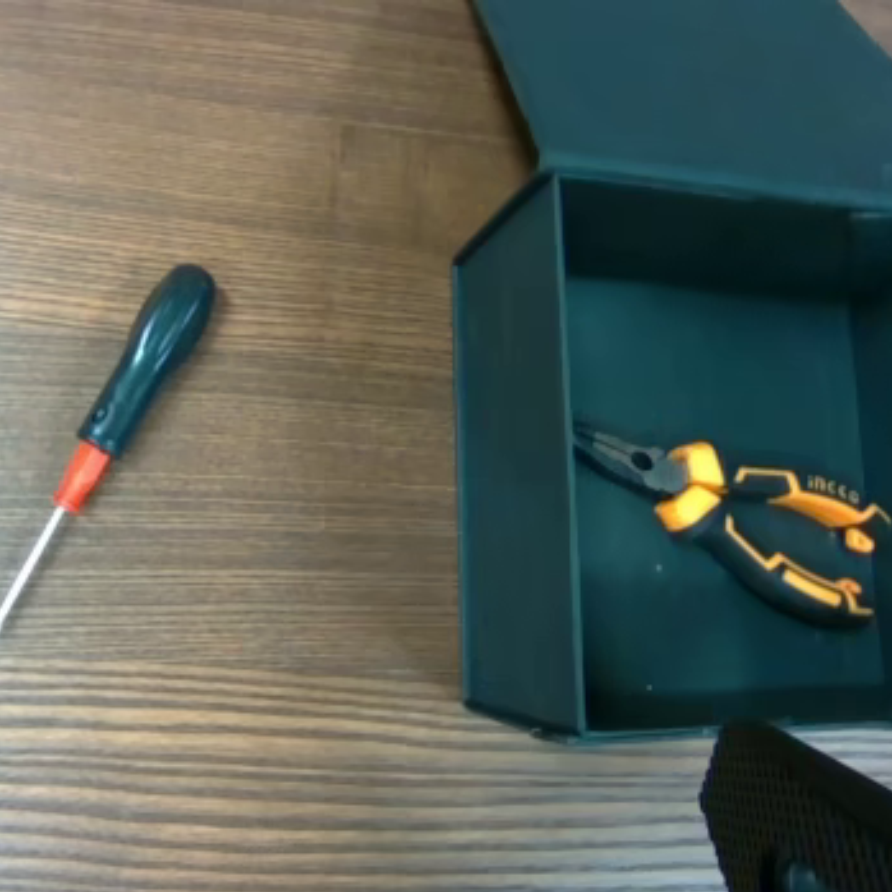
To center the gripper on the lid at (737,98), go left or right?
right
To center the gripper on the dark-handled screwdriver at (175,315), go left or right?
left
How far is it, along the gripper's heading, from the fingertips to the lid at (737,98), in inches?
10.6 inches
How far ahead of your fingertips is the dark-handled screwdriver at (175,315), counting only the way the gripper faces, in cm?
21.5 centimetres
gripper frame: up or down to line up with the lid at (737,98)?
up
